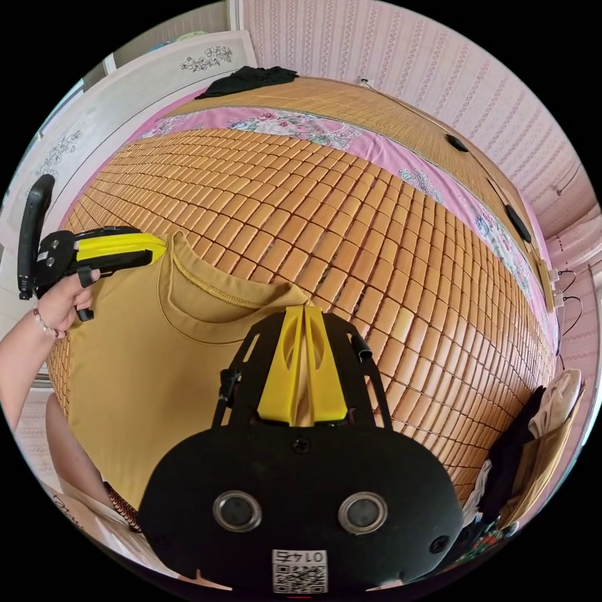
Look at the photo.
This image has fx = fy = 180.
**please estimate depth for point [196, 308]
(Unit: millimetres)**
It's 162 mm away.

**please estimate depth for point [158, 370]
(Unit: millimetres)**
It's 147 mm away.

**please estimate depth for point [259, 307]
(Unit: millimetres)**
It's 164 mm away.

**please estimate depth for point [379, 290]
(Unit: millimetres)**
It's 173 mm away.

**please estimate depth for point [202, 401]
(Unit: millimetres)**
It's 144 mm away.

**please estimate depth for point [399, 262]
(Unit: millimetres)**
It's 181 mm away.

